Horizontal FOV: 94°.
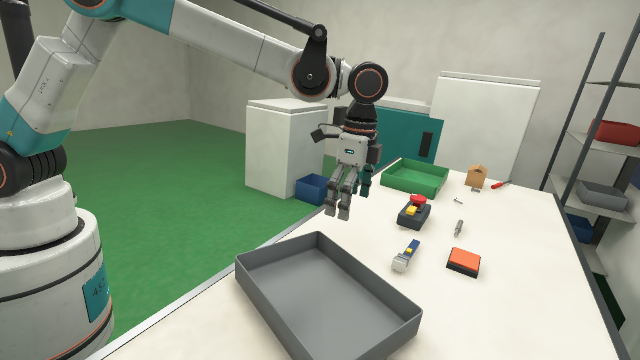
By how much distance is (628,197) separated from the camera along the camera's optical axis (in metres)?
2.070

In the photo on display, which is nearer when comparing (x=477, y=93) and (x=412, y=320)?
(x=412, y=320)

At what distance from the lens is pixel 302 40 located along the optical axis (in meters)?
4.928

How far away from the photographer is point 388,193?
5.201 ft

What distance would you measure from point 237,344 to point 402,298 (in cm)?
40.6

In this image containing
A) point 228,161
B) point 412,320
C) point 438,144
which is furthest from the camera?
point 228,161

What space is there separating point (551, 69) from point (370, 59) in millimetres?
2201

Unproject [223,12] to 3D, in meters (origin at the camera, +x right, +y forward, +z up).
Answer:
(-1.786, 5.602, 3.099)

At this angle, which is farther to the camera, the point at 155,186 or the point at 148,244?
the point at 155,186

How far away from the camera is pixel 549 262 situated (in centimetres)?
111.6

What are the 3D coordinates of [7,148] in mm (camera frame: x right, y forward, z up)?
(-596, 577, 60)

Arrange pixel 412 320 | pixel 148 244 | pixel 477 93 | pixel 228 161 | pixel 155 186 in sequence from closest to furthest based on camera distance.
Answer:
pixel 412 320, pixel 148 244, pixel 477 93, pixel 155 186, pixel 228 161

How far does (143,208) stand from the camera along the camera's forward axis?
2870 millimetres

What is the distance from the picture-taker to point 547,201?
5.643ft

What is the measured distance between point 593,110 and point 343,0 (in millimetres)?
3433

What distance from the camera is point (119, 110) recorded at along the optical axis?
5.510 metres

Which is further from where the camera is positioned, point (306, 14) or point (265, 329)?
point (306, 14)

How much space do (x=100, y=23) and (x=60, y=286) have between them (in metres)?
0.558

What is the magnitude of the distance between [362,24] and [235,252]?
3682mm

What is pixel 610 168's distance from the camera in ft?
11.142

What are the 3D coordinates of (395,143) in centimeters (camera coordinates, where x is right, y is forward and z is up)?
(77.3, 309.8, 37.4)

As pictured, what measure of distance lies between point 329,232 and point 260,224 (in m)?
1.777

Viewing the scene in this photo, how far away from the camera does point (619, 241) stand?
2.010 metres
